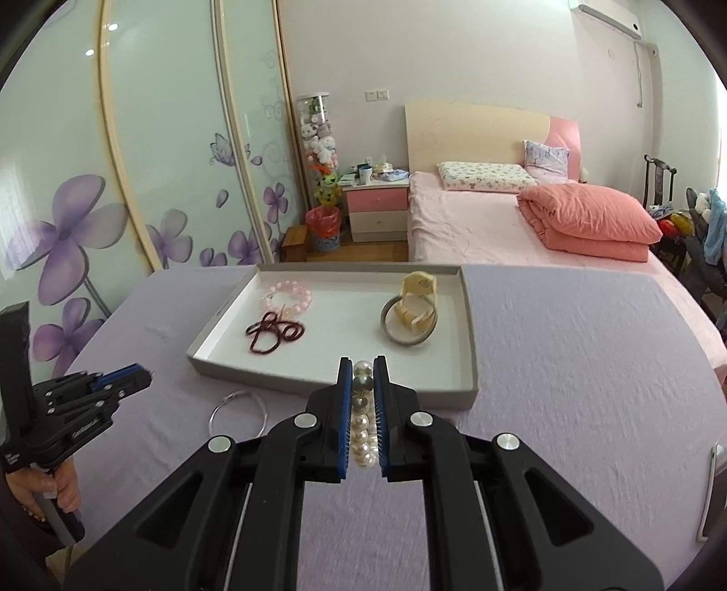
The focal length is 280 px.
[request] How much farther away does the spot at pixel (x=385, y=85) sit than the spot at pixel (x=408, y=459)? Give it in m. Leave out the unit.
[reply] 1.61
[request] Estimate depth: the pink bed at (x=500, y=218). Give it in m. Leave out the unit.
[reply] 1.28
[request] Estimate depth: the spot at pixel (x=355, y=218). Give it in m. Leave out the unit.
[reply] 2.03
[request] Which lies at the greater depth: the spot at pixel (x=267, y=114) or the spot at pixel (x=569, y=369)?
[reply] spot at pixel (x=267, y=114)
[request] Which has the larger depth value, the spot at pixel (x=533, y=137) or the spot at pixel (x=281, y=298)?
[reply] spot at pixel (x=533, y=137)
